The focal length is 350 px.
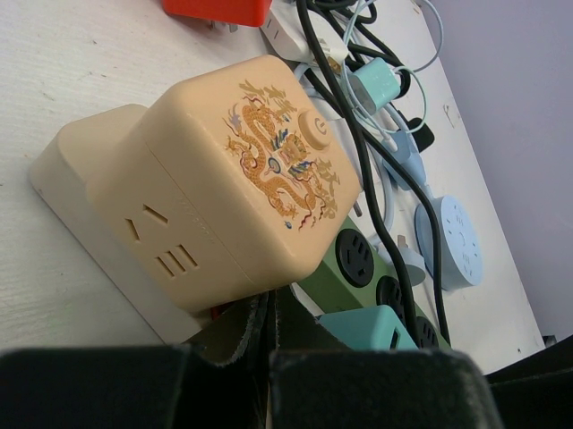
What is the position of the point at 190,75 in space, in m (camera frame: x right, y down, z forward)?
(-0.059, -0.082, 0.199)

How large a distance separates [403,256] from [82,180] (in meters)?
0.215

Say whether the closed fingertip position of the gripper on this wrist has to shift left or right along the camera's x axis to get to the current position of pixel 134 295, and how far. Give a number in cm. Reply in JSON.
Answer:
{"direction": "left", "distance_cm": 5.2}

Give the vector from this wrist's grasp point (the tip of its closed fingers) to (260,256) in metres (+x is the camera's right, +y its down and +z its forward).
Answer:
(0.000, -0.015, -0.062)

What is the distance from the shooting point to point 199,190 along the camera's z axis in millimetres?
83

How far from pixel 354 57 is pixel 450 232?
20.5 cm

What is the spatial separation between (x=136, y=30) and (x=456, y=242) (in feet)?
1.070

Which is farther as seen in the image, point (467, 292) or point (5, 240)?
point (467, 292)

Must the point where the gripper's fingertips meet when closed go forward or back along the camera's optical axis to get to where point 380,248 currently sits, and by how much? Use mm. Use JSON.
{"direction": "forward", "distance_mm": 112}

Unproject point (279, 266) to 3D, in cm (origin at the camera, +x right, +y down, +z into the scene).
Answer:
(-0.3, 1.2, 8.6)

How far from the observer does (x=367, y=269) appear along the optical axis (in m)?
0.215

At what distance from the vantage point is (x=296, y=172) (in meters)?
0.097

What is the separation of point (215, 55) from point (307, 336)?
0.198 metres

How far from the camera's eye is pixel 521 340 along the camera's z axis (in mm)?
512

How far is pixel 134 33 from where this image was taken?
0.181 meters

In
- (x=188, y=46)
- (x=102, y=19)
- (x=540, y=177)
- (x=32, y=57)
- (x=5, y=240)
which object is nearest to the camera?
(x=5, y=240)

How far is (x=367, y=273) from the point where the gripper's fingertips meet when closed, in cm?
8.6

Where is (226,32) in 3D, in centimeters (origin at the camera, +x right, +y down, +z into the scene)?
(-4.4, -12.6, 23.5)

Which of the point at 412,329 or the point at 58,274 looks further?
the point at 412,329

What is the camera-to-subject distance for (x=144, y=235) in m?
0.100

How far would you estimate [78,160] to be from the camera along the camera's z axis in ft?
0.367

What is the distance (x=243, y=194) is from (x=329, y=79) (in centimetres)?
19.0

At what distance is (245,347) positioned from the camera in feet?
0.240

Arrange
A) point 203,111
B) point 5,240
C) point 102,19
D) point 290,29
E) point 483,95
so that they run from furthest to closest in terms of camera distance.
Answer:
point 483,95 → point 290,29 → point 102,19 → point 5,240 → point 203,111

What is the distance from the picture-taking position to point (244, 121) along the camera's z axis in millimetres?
88

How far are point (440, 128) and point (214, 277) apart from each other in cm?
52.9

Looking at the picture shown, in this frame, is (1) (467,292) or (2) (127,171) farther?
(1) (467,292)
